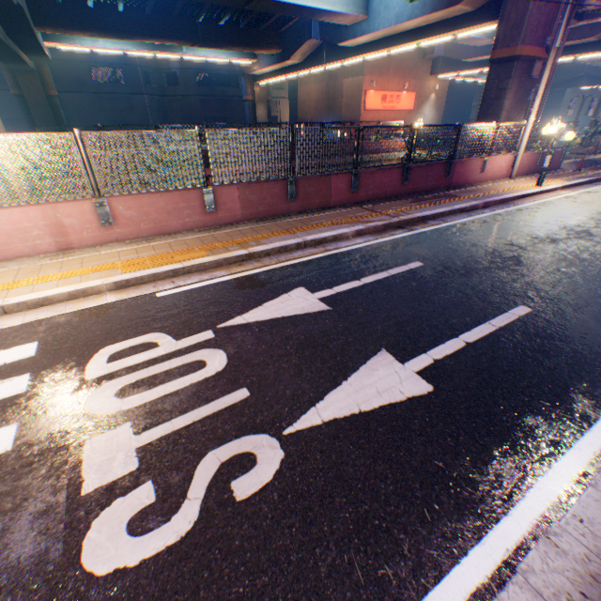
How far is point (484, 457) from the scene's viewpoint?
2.69m

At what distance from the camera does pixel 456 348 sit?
3977mm

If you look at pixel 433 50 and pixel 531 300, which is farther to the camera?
pixel 433 50

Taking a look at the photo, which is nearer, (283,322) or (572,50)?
(283,322)

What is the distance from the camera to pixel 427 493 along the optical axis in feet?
7.99

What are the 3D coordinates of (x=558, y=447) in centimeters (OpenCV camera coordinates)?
(237, 135, 277)

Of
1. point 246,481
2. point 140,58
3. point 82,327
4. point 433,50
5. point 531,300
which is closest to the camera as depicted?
point 246,481

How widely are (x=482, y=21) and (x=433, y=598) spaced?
21533 mm

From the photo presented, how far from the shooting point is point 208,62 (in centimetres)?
4128

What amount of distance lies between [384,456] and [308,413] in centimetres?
82

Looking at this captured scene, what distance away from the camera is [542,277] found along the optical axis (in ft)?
18.9

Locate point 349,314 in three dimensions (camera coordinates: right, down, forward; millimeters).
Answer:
(775, 214, 4723)

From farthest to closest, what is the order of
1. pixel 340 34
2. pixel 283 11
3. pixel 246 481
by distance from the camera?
pixel 340 34, pixel 283 11, pixel 246 481

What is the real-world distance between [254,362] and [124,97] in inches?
1927

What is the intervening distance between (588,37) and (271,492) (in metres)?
32.7

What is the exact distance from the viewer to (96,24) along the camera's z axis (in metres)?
20.3

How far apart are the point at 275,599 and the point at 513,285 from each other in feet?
19.0

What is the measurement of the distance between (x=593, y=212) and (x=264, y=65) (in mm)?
31419

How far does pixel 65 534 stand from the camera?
2.22m

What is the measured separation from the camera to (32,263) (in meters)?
6.04

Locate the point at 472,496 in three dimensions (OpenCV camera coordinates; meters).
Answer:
(1.38, 1.57, 2.41)

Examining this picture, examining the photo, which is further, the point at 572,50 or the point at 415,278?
the point at 572,50

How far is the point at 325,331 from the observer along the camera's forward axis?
435cm
